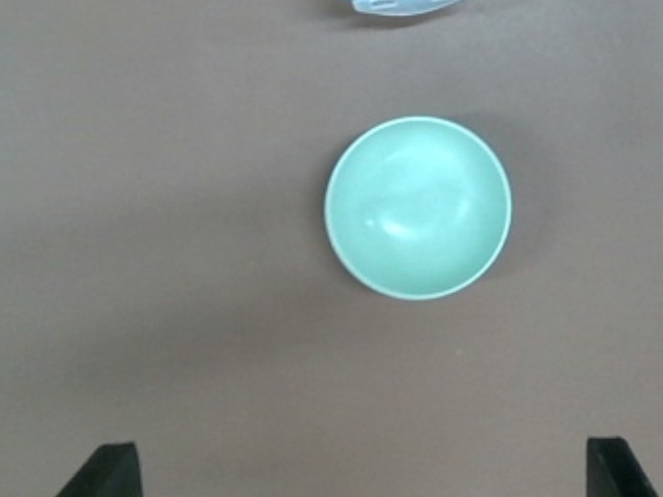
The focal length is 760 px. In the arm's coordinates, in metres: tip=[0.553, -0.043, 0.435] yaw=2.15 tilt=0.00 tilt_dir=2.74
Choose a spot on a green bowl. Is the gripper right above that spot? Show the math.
Green bowl: pixel (420, 203)
Where the gripper would land: (393, 192)
Offset right in the image ≈ 0.021 m
Offset up in the image ≈ -0.009 m
Image right, in the arm's axes = (cos(yaw), sin(yaw)) = (cos(2.15), sin(2.15)) = (-0.547, 0.837)
Image up, in the arm's axes = (-sin(yaw), cos(yaw)) = (-0.837, -0.547)
Move = offset right · image right + offset up · image up = 0.021 · (-0.547, 0.837) + (-0.009) · (-0.837, -0.547) = (-0.004, 0.022) m
New position = tip + move = (0.553, -0.043) + (-0.004, 0.022) = (0.549, -0.021) m
Length of the move = √((-0.004)² + 0.022²) = 0.022 m
Lined up (within 0.02 m)? 0.022 ≥ 0.02, so no
